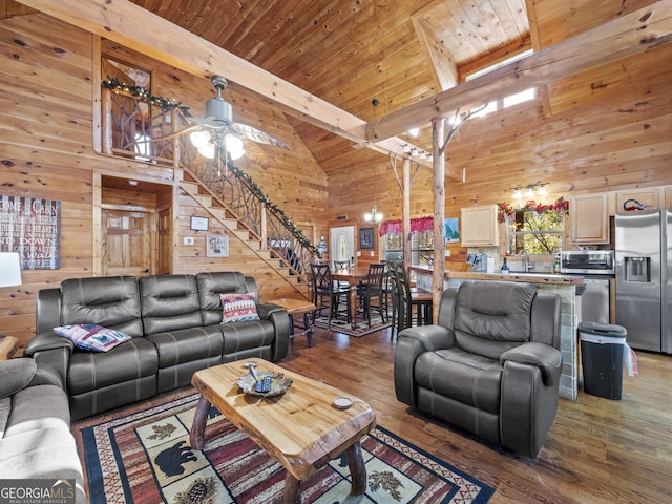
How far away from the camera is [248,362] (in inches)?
89.5

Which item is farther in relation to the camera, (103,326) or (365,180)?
(365,180)

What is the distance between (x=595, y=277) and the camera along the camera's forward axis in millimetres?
4395

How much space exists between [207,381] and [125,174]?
4082 millimetres

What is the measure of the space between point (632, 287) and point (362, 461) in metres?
4.63

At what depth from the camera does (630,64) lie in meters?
4.39

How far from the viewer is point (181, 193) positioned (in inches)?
199

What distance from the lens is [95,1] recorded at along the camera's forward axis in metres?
2.06

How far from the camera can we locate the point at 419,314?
4098 mm

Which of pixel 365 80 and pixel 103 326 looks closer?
pixel 103 326

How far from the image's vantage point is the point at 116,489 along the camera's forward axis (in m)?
1.64

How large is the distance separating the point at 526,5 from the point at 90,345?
21.3 feet

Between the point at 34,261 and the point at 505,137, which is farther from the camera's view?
the point at 505,137

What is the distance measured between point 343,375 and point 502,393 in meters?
1.69

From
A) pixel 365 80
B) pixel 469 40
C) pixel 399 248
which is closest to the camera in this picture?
pixel 469 40

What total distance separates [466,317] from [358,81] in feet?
18.7

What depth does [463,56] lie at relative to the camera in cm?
558

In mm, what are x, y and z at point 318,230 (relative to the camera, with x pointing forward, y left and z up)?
(9250, 539, 669)

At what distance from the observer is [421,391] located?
7.65ft

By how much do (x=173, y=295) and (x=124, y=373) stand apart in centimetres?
108

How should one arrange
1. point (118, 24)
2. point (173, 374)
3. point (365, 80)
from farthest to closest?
point (365, 80) > point (173, 374) > point (118, 24)

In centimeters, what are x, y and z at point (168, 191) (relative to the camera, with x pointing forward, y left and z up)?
(511, 287, 104)

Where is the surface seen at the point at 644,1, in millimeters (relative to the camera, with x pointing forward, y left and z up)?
(3801, -3937, 3199)
